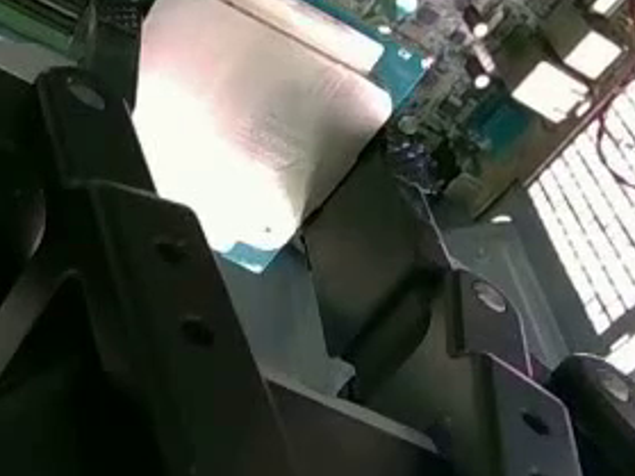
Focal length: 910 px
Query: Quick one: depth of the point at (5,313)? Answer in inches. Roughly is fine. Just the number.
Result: 4
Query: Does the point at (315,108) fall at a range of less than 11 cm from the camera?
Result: no
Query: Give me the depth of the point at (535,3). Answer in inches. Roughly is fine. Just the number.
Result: 13
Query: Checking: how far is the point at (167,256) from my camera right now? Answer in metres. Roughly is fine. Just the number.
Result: 0.08
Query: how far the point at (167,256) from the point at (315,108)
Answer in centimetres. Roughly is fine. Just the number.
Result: 7
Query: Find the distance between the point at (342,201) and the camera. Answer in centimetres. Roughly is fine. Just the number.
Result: 15
